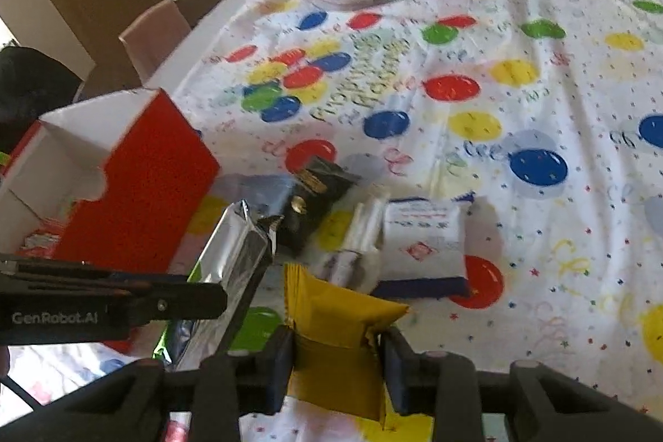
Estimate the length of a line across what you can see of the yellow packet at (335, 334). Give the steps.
True span ≈ 4.0 cm
Edge pixels: (319, 405), (346, 289)
Apparent span = √((346 - 319)² + (405 - 289)²) = 119 px
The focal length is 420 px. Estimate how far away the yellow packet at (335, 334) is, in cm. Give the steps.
Depth = focal length × true span / apparent span = 420 × 4.0 / 119 = 14.1 cm
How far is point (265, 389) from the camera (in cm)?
9.4
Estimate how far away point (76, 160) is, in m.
0.477
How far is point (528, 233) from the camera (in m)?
0.254
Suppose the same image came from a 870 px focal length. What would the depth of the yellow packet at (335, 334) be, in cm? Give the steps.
Depth = focal length × true span / apparent span = 870 × 4.0 / 119 = 29.2 cm
